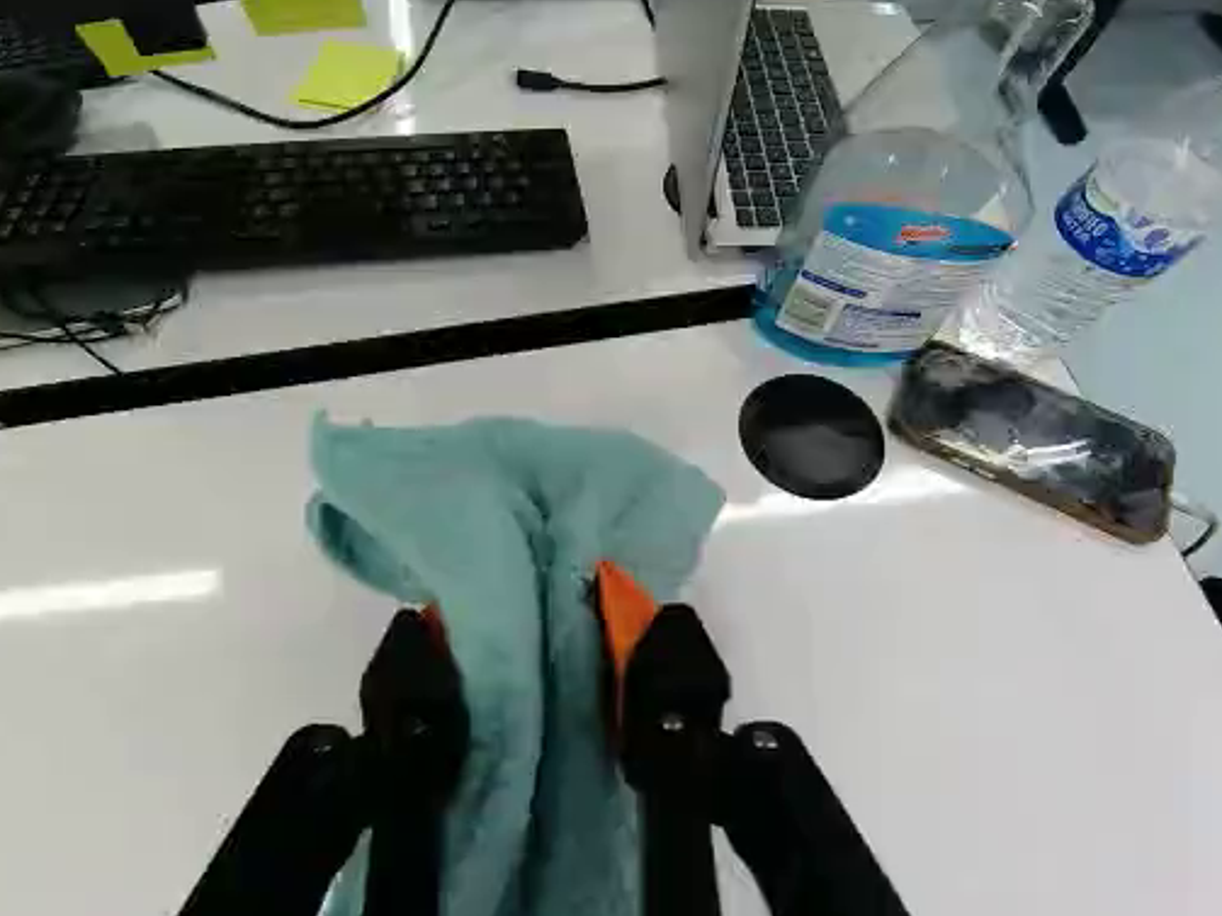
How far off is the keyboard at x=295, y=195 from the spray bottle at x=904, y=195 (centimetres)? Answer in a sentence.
The distance of the spray bottle at x=904, y=195 from the keyboard at x=295, y=195 is about 38 cm.

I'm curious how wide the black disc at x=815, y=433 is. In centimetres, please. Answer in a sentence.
In reality, the black disc at x=815, y=433 is 9 cm wide.

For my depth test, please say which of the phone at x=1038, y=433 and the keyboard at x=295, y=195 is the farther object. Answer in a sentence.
Of the phone at x=1038, y=433 and the keyboard at x=295, y=195, the more distant from the viewpoint is the keyboard.

